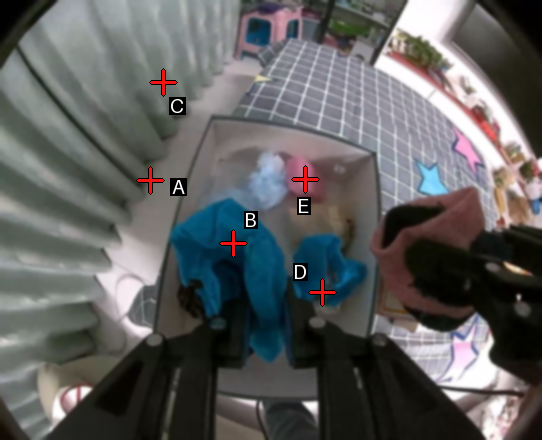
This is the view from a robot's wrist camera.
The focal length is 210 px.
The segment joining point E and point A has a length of thirty-four inches.
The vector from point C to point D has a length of thirty-eight inches.
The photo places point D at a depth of nine inches.
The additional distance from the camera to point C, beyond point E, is fifteen inches.
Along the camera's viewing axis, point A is thirty-three inches out.
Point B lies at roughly four inches from the camera.
